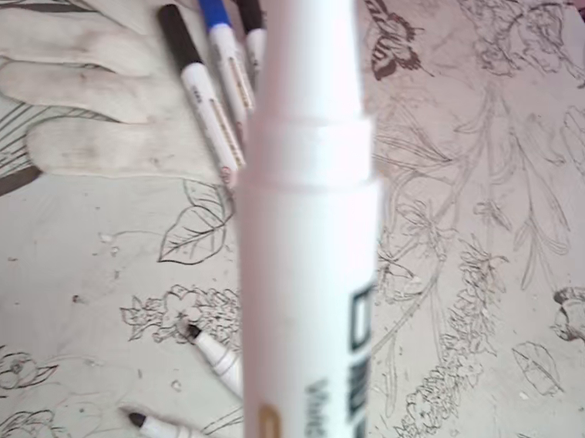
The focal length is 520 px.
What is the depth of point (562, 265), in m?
0.42
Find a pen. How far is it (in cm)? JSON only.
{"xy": [310, 187], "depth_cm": 4.4}
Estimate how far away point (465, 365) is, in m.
0.32
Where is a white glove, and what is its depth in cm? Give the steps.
Location: (89, 61)
Endpoints: (3, 95), (167, 51)
Size in pixels = sqrt((167 - 3)^2 + (95 - 51)^2) = 170 px
Actual size ≈ 8.6 cm
Distance from the camera = focal length * actual size / size in pixels = 520 * 8.6 / 170 = 26.3 cm
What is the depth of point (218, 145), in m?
0.27
